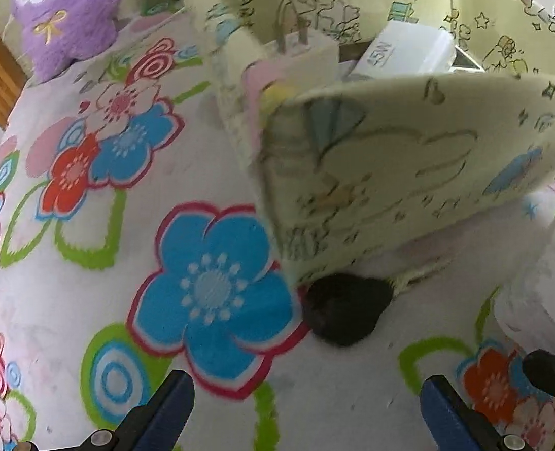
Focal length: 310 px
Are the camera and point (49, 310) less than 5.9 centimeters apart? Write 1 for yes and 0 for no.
0
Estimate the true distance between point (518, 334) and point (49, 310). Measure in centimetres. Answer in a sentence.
It comes to 23.2 centimeters.
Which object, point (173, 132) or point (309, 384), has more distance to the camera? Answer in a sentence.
Point (173, 132) is the farther one.
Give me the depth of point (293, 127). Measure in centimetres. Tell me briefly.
About 5.3 centimeters from the camera.
